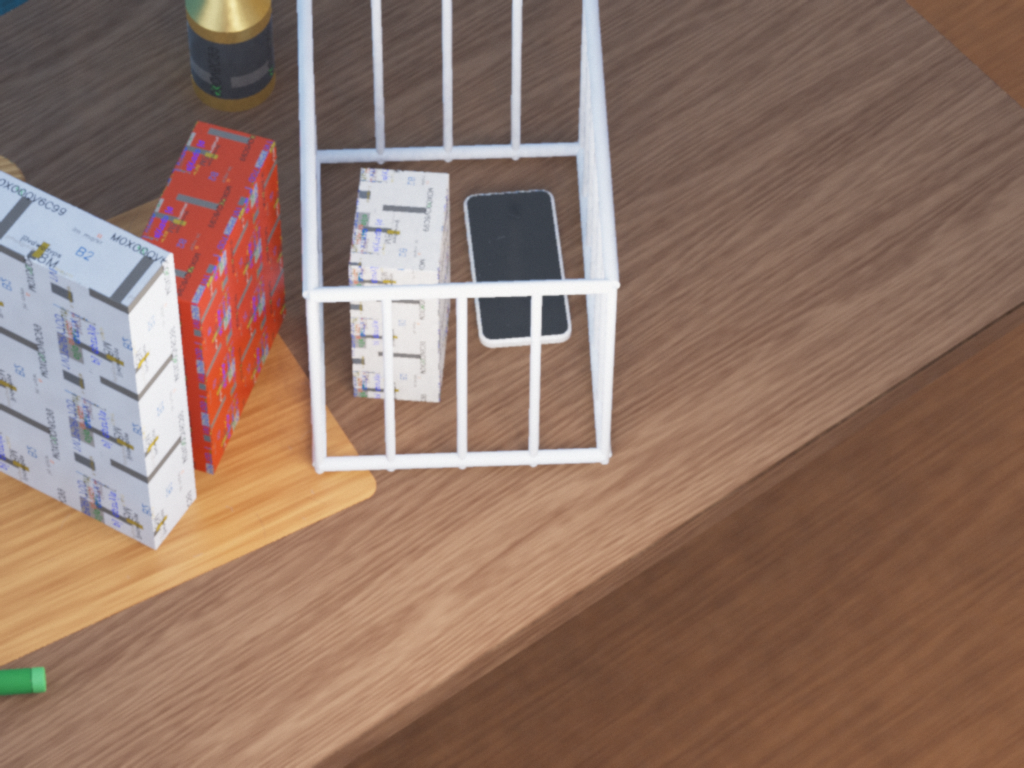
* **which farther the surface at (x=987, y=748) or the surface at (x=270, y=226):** The surface at (x=987, y=748)
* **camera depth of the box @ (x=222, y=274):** 2.9 meters
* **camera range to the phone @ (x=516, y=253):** 3.1 meters
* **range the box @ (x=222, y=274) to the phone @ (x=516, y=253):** 0.3 meters
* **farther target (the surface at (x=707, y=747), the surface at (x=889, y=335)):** The surface at (x=707, y=747)
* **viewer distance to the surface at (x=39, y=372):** 2.9 meters
